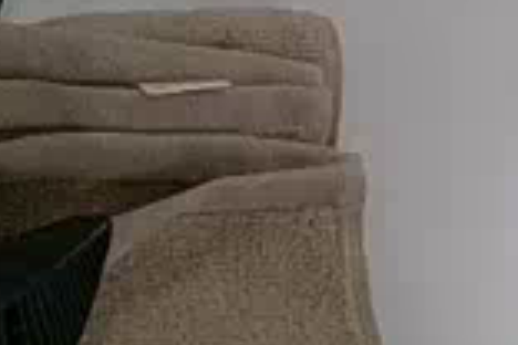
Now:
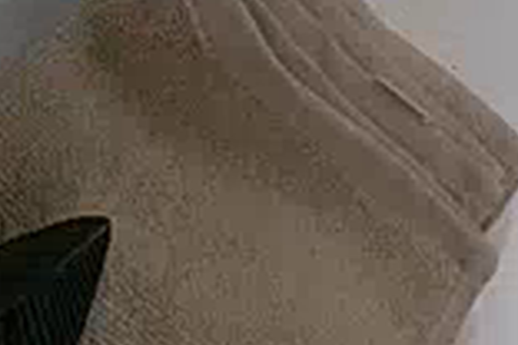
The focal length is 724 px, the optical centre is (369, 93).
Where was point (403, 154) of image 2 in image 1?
moved
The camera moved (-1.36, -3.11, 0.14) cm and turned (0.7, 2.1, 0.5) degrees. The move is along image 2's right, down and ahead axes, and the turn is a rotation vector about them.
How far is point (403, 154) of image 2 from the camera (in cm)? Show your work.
In image 1: it moved, so can't triangulate
Depth by eye ≈ 27.8 cm
